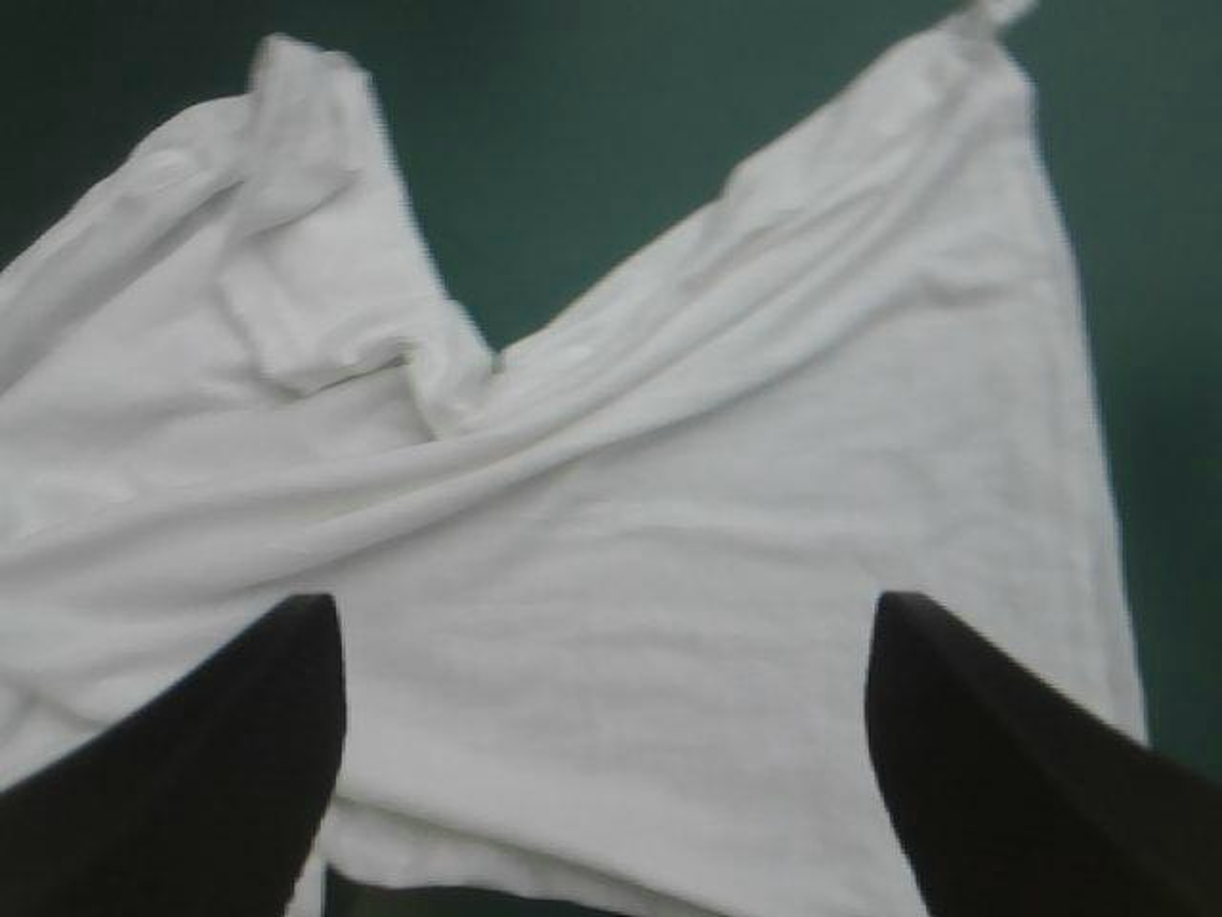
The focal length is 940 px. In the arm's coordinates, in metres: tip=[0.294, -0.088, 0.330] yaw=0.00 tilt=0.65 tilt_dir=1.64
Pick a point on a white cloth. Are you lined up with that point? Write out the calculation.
White cloth: pixel (608, 545)
Going straight down, the gripper lands at: (647, 677)
Error right in the picture ≈ -0.013 m
Error up in the picture ≈ 0.050 m
Picture right, in the arm's axes = (cos(yaw), sin(yaw)) = (cos(0.00), sin(0.00)) = (1.000, 0.000)
Picture up, in the arm's axes = (-sin(yaw), cos(yaw)) = (0.000, 1.000)
Move = error right * picture right + error up * picture up = -0.013 * (1.000, 0.000) + 0.050 * (0.000, 1.000) = (-0.013, 0.050) m
Target = tip + move = (0.294, -0.088) + (-0.013, 0.050) = (0.281, -0.038) m
Distance to move = sqrt((-0.013)^2 + 0.050^2) = 0.052 m
Lined up (within 0.02 m)? 0.052 >= 0.02, so no
